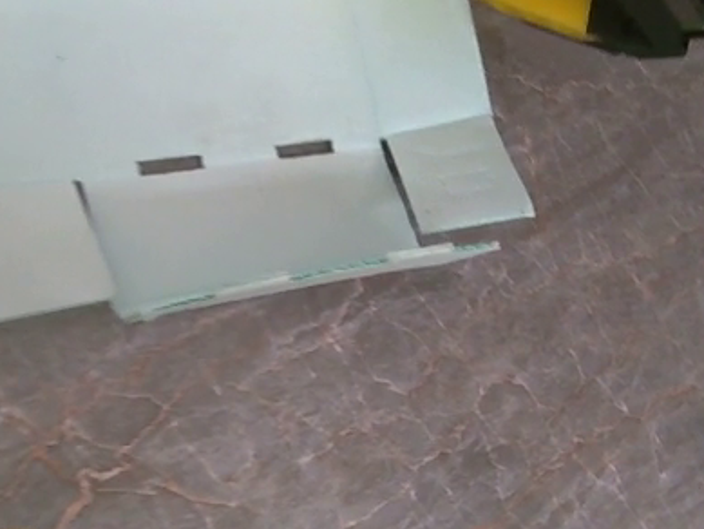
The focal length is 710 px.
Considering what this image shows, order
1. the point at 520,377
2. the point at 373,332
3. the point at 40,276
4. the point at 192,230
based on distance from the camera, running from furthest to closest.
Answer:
1. the point at 520,377
2. the point at 373,332
3. the point at 192,230
4. the point at 40,276

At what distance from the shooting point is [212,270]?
216mm

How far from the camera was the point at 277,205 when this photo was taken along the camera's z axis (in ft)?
0.753

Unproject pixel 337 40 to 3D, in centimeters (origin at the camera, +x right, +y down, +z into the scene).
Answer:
(-0.6, -7.6, 24.8)

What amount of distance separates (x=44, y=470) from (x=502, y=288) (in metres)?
0.166

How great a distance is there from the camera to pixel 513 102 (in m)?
0.279

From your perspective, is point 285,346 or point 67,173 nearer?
point 67,173

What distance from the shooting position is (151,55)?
218 mm

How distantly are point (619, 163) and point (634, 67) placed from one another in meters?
0.042

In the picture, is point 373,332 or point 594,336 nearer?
point 373,332

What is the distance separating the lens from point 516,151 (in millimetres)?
276

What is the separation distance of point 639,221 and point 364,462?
0.151 meters

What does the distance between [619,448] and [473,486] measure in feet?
0.215

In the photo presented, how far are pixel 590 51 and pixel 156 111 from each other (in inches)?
7.02

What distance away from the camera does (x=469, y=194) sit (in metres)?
0.227

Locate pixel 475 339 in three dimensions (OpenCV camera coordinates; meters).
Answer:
(0.042, 0.026, 0.255)

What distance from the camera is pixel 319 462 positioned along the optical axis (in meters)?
0.223

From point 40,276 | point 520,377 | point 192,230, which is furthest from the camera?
point 520,377

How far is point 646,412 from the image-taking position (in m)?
0.284

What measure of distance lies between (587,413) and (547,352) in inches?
1.10

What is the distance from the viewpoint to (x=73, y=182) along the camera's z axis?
20.1 cm

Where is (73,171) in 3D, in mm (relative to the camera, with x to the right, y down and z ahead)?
(-82, -28, 202)
